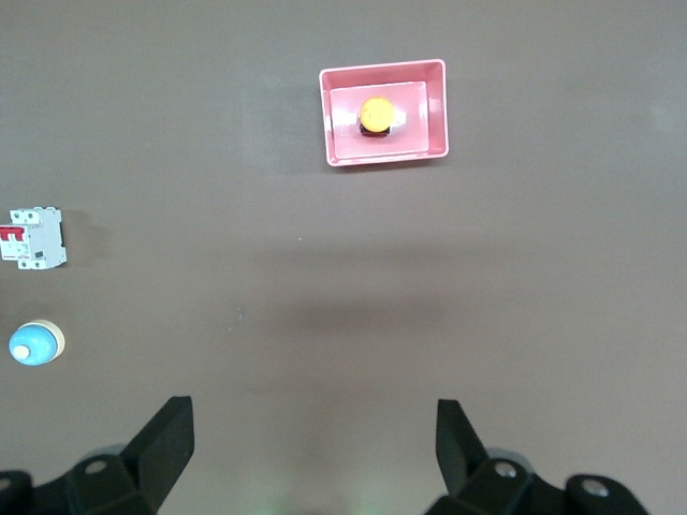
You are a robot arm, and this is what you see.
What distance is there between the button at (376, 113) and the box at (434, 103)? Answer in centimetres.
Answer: Approx. 9.6 cm
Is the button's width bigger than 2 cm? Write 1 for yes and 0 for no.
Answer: 1
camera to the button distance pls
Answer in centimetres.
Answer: Approx. 46.6 cm
